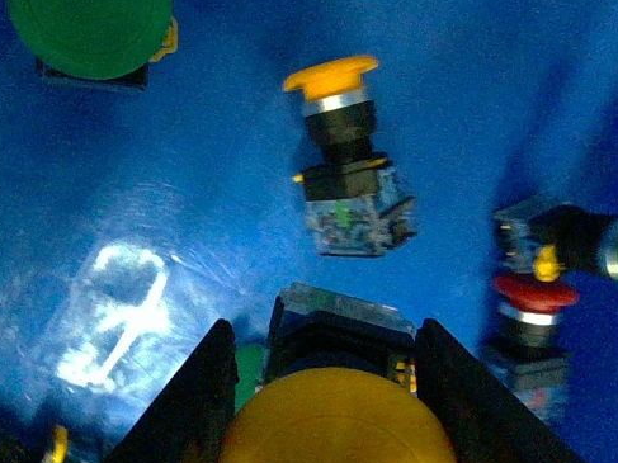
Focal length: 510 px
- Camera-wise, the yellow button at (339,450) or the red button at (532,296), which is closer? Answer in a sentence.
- Of the red button at (532,296) and the yellow button at (339,450), the one nearer the lens is the yellow button.
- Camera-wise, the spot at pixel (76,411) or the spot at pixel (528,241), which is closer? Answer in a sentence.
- Of the spot at pixel (528,241) and the spot at pixel (76,411), the one nearer the lens is the spot at pixel (76,411).
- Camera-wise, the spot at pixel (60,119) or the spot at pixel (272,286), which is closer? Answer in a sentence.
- Of the spot at pixel (272,286) and the spot at pixel (60,119), the one nearer the lens is the spot at pixel (60,119).
